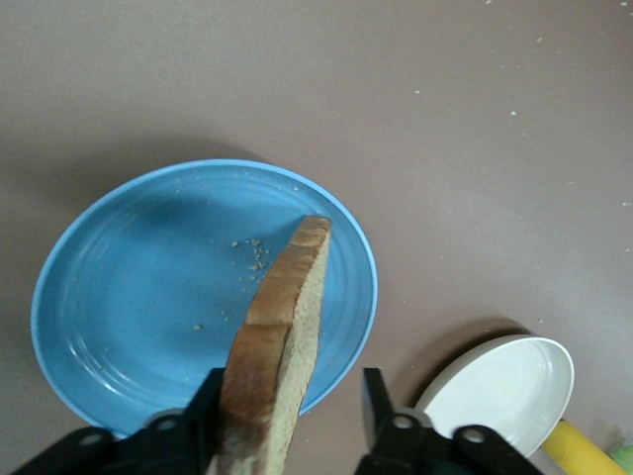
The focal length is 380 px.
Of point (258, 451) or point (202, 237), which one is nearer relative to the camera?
point (258, 451)

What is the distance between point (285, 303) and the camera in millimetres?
136

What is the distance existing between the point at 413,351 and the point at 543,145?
0.200 metres

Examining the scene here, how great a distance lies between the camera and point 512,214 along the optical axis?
0.315m

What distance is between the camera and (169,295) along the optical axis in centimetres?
23.8

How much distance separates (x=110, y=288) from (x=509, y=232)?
11.88 inches

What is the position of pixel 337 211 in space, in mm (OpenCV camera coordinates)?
(11, -19, 236)

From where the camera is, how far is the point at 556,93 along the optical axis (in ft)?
0.927

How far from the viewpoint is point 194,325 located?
0.827 ft

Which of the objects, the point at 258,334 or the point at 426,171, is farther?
the point at 426,171

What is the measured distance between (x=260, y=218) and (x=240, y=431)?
141 mm

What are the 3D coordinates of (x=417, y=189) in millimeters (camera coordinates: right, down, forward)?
(71, -38, 276)

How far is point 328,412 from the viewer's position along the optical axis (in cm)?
33.4

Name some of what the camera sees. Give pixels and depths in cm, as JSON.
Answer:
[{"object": "blue plate", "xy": [129, 296], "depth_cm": 22.9}, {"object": "slice", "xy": [281, 327], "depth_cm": 12.7}]

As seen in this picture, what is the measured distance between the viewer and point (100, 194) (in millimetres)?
209

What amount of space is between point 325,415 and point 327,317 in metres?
0.106

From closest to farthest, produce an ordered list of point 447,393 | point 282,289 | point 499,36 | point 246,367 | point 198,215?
point 246,367 < point 282,289 < point 198,215 < point 499,36 < point 447,393

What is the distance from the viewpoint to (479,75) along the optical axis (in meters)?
0.256
